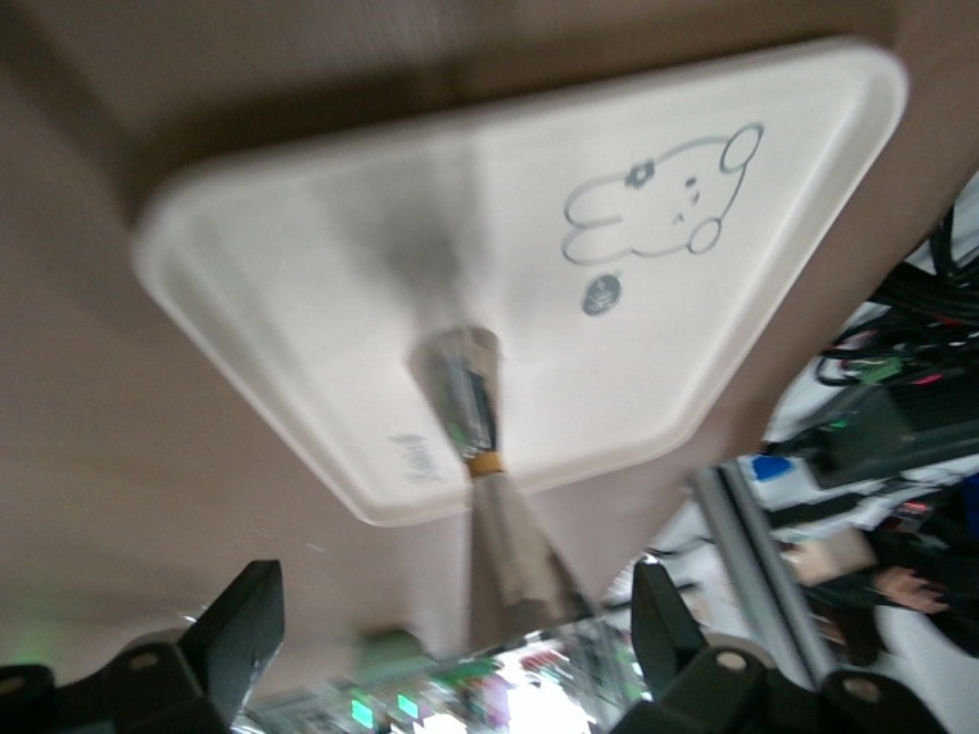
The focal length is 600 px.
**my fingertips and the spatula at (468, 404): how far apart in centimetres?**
8.7 cm

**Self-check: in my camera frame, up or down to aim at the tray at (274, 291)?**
up

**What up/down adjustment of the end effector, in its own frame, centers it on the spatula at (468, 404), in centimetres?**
4.3 cm up

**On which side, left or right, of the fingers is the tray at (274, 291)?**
left

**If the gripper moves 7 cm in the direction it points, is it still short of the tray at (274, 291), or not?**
no

